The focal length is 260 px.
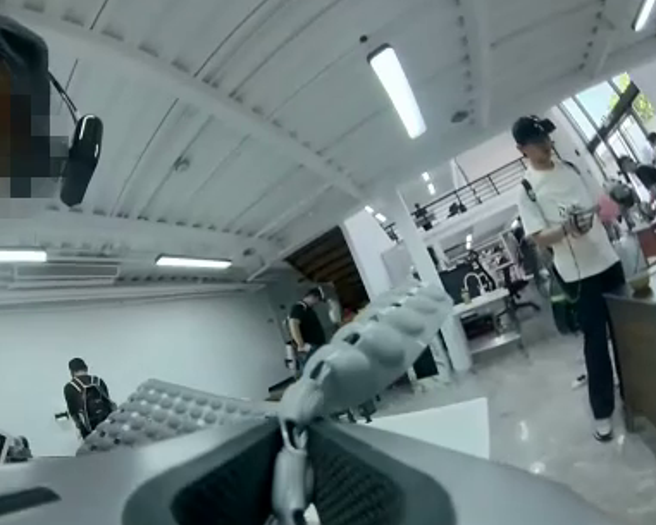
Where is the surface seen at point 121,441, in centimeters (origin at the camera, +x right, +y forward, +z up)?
(-32.4, 28.0, -27.9)

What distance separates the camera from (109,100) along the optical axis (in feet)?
6.58

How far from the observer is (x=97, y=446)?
0.845 ft

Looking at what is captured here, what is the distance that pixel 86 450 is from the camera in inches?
9.58

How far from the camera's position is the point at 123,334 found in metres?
3.11

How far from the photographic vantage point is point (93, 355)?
103.27 inches

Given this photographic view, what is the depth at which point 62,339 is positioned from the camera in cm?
238.1

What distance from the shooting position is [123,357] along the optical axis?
293.9 cm

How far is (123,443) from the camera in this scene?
0.28 metres

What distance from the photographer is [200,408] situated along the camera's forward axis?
0.37 metres
